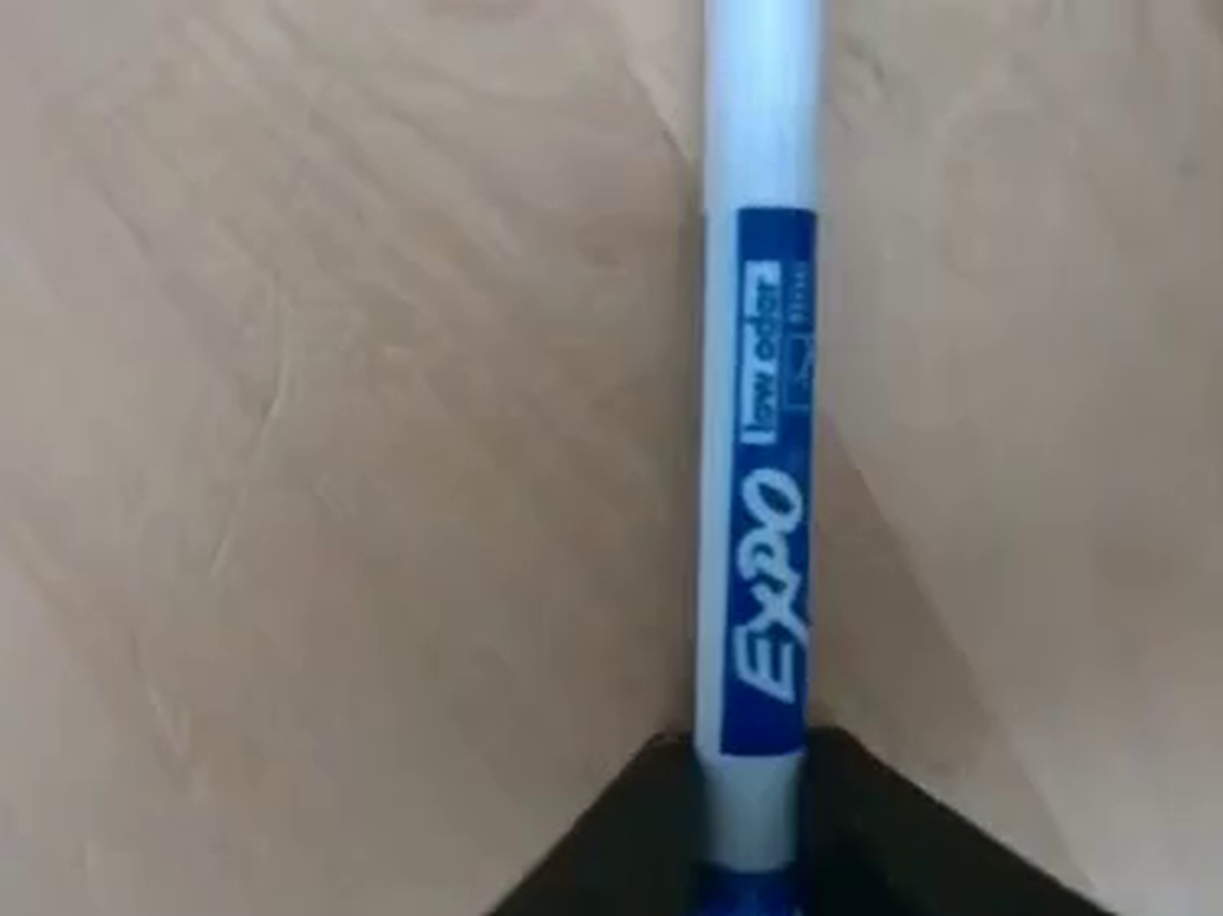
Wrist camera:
Based on the photo, the length of the blue label at (774, 229) is estimated at 4.5 cm.
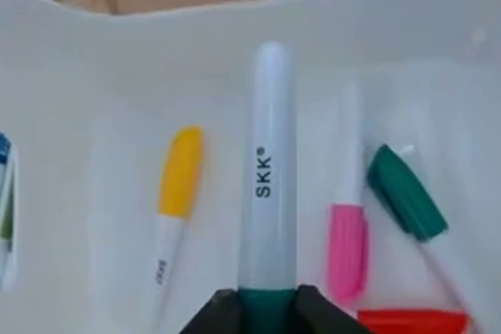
Based on the photo, the length of the green cap at (395, 183) is estimated at 3.6 cm.
